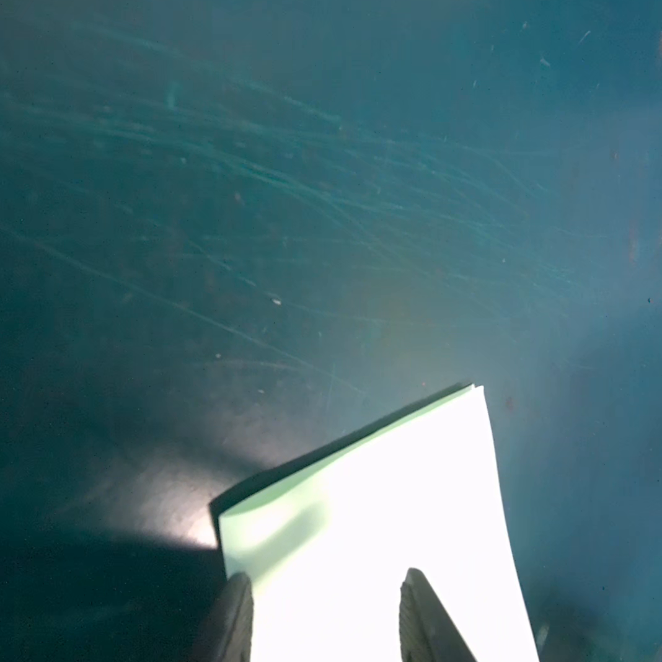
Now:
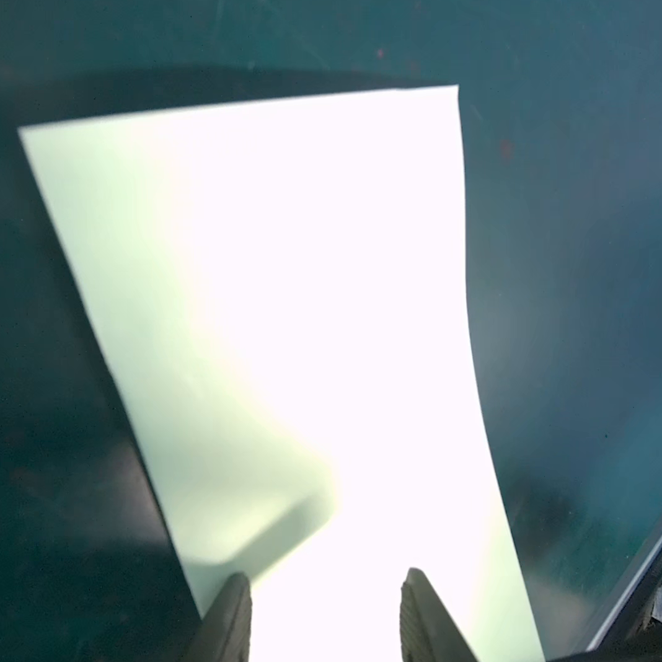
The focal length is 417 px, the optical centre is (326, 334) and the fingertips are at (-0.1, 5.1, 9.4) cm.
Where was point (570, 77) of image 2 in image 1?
[556, 333]
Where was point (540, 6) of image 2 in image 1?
[531, 300]
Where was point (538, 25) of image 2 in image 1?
[530, 312]
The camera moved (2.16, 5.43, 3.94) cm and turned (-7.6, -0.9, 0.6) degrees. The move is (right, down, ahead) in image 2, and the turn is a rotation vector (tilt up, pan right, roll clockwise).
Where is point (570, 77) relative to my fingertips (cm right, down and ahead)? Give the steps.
In image 1: (556, 333)
Lens distortion: small, but non-square pixels can throw off triangulation
Depth ≈ 13.7 cm
Right of the camera ≈ 8.0 cm
Down from the camera ≈ -7.9 cm
Offset = (right, down, depth) − fingertips = (8.0, -7.9, 13.7) − (-0.1, 5.1, 9.4) = (8.1, -13.0, 4.3) cm
Between the fingers? no
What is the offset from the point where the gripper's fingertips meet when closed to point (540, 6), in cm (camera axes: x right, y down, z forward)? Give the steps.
In image 1: (531, 300)
Lens distortion: small
Without the rotation = (531, 300) rotated by (7.6, 0.9, -0.6) degrees = (543, 241)
Disparity in y = 241 − 6 = 235 px
Pixels from centre = 241 − 334 = -93 px
Depth = (focal length × move down − pixels from centre × move ahead) ÷ disparity = (417 × 5.43 − (-93) × 3.94) ÷ 235 = (2264.31 − (-366.42)) ÷ 235 = 2630.73 ÷ 235 = 11.2 cm
Right of the camera ≈ 5.8 cm
Down from the camera ≈ -8.3 cm
Offset = (right, down, depth) − fingertips = (5.8, -8.3, 11.2) − (-0.1, 5.1, 9.4) = (5.9, -13.4, 1.8) cm
Between the fingers? no
